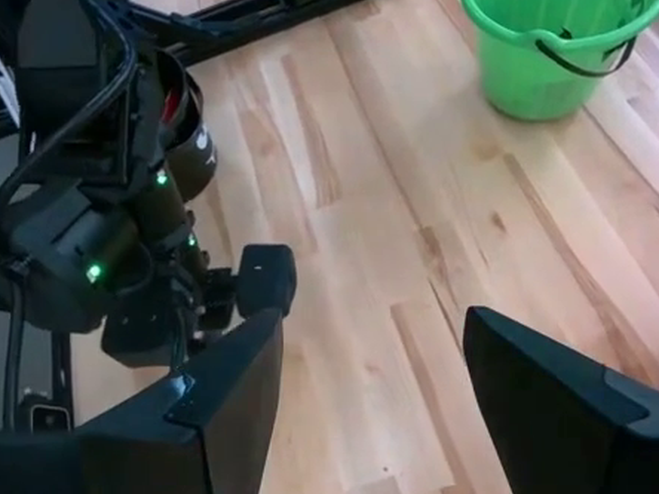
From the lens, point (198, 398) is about 6.6 cm away.
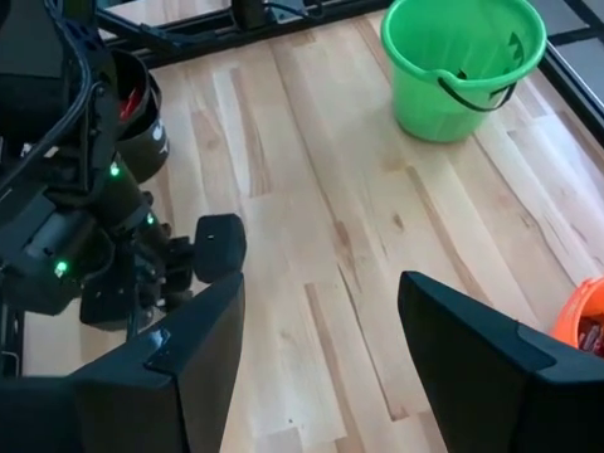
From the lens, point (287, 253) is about 47.5 cm away.
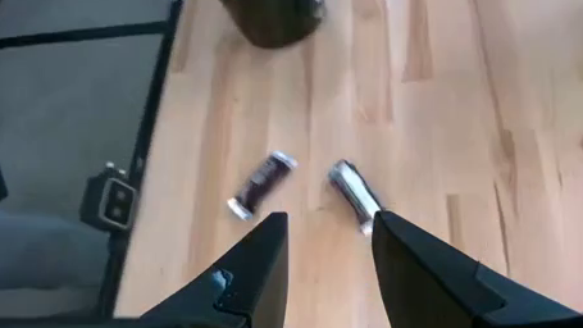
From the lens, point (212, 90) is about 50.0 cm away.
